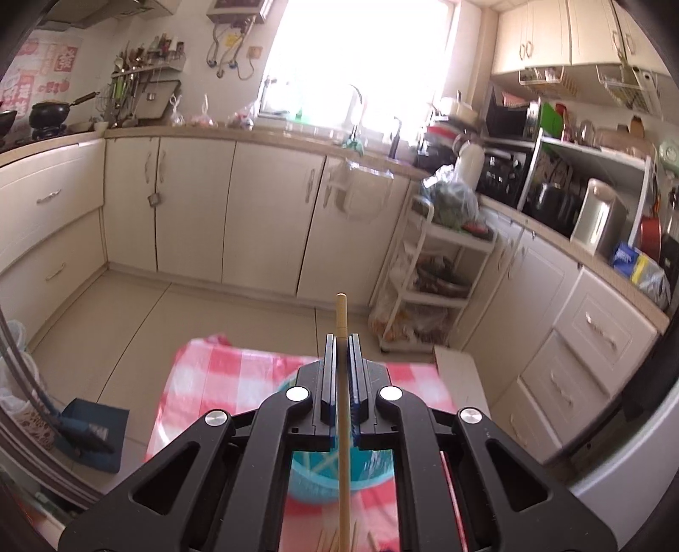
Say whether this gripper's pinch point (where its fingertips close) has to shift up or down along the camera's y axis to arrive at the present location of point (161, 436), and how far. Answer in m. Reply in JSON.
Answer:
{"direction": "down", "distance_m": 0.181}

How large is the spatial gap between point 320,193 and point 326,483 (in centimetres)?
99.7

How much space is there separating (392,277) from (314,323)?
17.26 inches

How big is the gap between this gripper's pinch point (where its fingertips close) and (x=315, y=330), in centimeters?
108.2

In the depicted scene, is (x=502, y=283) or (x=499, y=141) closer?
(x=502, y=283)

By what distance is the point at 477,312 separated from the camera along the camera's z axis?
102.4cm

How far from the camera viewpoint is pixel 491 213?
0.996m

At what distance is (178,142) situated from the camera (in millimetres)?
835

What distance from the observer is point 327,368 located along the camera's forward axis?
94 mm

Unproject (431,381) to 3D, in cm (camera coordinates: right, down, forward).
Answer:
(19.0, 21.4, 47.3)

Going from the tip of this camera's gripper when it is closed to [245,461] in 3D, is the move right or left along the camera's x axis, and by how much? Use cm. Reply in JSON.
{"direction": "left", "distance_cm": 2.2}

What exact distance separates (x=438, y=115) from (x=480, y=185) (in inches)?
18.86

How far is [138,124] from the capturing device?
3.219 feet

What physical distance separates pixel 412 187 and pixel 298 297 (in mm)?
736

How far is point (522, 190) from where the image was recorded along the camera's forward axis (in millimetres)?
981

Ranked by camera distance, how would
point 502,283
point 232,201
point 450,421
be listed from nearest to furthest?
point 450,421 → point 502,283 → point 232,201

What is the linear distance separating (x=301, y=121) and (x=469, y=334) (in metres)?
1.472

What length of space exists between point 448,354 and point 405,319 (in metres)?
0.333

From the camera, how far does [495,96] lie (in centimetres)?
110.8

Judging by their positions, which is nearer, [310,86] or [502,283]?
[502,283]

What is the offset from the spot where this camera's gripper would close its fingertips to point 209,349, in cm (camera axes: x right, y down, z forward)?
(-22.6, 9.5, 27.6)

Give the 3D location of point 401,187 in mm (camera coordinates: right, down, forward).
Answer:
(270, -372, 1043)

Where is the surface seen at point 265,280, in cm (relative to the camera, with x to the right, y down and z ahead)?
(-34.0, 2.1, 119.9)

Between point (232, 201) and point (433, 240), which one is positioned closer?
point (232, 201)

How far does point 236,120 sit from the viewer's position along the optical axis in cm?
107.5

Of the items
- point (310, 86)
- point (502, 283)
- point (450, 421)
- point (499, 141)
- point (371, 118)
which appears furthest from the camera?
point (371, 118)

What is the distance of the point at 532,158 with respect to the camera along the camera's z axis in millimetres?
896
